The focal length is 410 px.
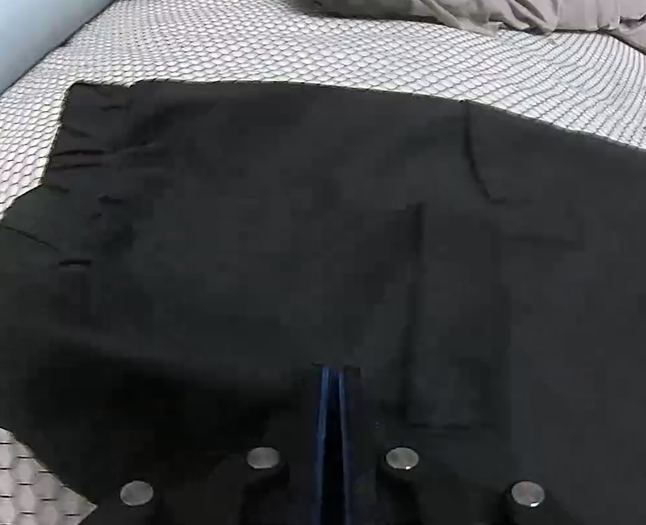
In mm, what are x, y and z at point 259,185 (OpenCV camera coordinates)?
(-31, -37, 191)

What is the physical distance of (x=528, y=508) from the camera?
2.29 inches

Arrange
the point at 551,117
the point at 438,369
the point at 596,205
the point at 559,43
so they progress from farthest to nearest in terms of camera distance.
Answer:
the point at 559,43
the point at 551,117
the point at 596,205
the point at 438,369

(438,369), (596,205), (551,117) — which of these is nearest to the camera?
(438,369)

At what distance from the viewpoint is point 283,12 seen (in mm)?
358

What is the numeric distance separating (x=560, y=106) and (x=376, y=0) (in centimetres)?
19.9

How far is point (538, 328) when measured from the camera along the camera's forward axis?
14.7cm

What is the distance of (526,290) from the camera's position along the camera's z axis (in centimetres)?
15.8

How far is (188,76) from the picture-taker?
0.896 ft

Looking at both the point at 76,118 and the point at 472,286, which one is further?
the point at 76,118

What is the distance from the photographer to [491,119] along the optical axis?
221 mm

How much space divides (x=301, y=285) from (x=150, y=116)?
15.3 centimetres

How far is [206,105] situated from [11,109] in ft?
0.707

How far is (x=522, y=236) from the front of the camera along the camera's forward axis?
0.175 m

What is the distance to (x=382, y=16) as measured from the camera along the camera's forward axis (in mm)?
350

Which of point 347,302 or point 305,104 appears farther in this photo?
point 305,104

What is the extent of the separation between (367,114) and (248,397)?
165mm

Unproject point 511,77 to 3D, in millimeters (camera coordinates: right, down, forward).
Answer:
(165, -166, 306)

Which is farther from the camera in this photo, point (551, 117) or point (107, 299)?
point (551, 117)

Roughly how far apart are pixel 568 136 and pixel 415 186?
12.9 centimetres

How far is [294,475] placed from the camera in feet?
0.245

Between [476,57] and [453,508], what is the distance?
36.7 centimetres

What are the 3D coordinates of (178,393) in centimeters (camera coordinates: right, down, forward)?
(-4.9, 4.3, 12.6)
